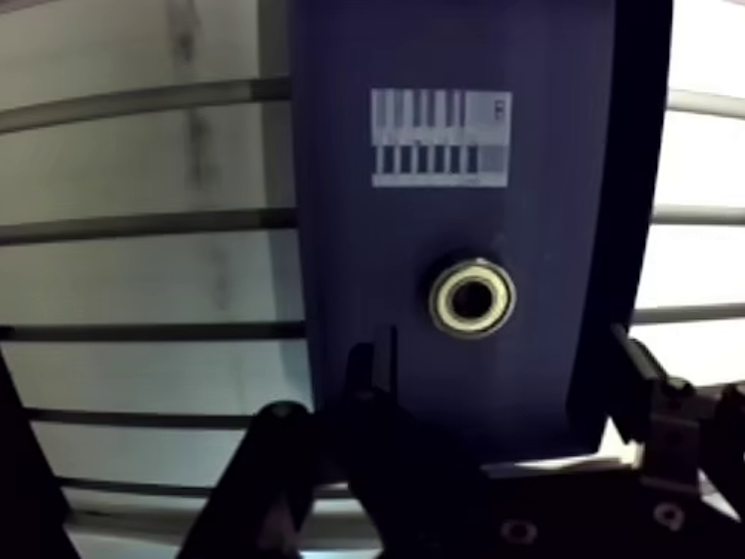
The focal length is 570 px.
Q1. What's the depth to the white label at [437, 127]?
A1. approx. 7.8 inches

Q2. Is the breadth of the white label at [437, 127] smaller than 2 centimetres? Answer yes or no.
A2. no

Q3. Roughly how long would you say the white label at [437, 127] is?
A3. approx. 2.0 inches

